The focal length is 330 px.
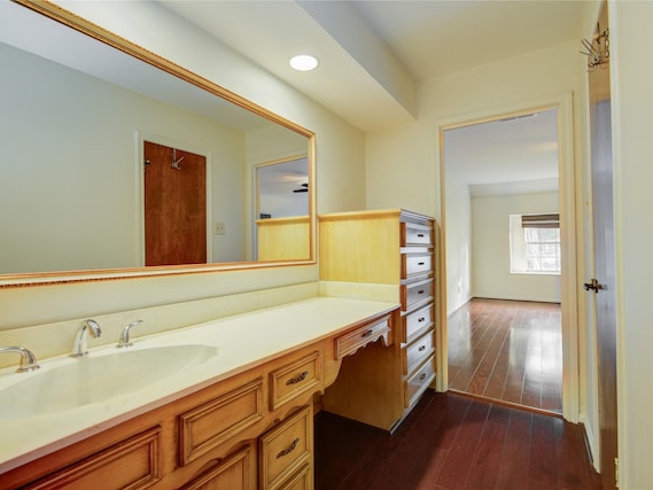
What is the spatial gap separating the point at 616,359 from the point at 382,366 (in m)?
1.19

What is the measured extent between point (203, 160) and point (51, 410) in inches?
44.3

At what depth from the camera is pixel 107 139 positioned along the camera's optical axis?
1218 mm

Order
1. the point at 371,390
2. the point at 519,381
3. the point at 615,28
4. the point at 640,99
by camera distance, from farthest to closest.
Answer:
the point at 519,381, the point at 371,390, the point at 615,28, the point at 640,99

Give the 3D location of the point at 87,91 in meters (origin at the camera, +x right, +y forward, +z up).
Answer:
(-0.86, 1.16, 0.55)

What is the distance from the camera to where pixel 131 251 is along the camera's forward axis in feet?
4.18

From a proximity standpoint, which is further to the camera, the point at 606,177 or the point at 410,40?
the point at 410,40

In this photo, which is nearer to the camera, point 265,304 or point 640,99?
point 640,99

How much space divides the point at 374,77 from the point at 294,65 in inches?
20.7

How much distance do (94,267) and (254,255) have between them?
0.80 metres

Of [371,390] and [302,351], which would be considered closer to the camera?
[302,351]

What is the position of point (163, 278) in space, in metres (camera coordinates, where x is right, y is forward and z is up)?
(-0.68, 1.36, -0.14)

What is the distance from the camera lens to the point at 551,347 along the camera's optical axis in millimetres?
3702

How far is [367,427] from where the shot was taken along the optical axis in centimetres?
211

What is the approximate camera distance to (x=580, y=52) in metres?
2.05

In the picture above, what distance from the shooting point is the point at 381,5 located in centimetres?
185

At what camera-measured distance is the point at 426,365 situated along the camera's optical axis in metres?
2.45

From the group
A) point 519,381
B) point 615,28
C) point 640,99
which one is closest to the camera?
point 640,99

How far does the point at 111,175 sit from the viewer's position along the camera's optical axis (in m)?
1.23

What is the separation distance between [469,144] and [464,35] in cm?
213

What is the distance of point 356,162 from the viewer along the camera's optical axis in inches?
113

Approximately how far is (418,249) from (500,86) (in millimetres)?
1406

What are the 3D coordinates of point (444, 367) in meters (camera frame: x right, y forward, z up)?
(0.96, 2.66, -1.00)
